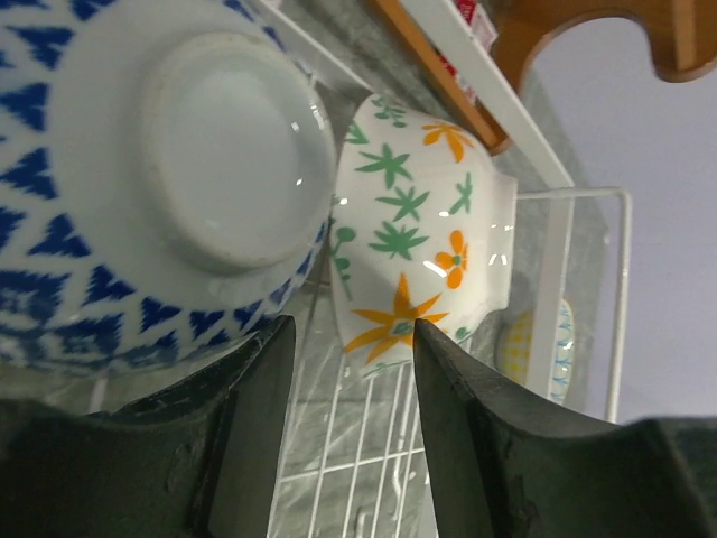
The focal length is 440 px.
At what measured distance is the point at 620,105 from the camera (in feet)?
1.752

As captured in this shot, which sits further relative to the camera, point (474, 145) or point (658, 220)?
point (658, 220)

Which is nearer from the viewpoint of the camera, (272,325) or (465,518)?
(465,518)

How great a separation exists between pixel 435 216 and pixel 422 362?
0.048 metres

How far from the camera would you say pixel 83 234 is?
8.0 cm

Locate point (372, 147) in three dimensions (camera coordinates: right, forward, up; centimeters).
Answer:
(0.5, 14.9, 4.2)

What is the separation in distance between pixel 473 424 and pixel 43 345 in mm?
85

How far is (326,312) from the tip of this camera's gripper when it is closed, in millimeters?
114

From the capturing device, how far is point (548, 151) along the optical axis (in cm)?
22.9

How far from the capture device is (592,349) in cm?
83.1

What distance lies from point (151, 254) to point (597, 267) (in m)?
0.893

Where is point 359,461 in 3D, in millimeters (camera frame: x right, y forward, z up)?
(1, 293, -127)

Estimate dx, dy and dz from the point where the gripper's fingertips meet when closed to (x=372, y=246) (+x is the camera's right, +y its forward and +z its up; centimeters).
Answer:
(0.4, -0.5, 2.7)

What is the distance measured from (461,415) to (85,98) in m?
0.087

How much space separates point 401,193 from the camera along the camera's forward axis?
145mm

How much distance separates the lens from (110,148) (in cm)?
7.8

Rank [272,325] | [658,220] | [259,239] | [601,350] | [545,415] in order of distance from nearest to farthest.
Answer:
[545,415]
[259,239]
[272,325]
[658,220]
[601,350]

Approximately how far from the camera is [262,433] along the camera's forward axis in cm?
10.2

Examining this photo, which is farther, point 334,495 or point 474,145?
point 334,495

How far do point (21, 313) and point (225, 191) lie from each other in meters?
0.044

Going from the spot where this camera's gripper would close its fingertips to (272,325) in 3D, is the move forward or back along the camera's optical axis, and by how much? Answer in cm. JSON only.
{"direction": "back", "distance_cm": 2.3}

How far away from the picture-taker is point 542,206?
0.557m

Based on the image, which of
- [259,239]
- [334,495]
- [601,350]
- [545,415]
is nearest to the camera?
[545,415]

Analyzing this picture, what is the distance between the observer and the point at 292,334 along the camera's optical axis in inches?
5.66

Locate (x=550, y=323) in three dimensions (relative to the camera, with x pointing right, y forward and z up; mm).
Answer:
(112, 253, -30)

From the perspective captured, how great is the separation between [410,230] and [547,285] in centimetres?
14.9

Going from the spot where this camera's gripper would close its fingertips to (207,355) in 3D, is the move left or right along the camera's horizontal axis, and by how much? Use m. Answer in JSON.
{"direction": "left", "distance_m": 0.041}
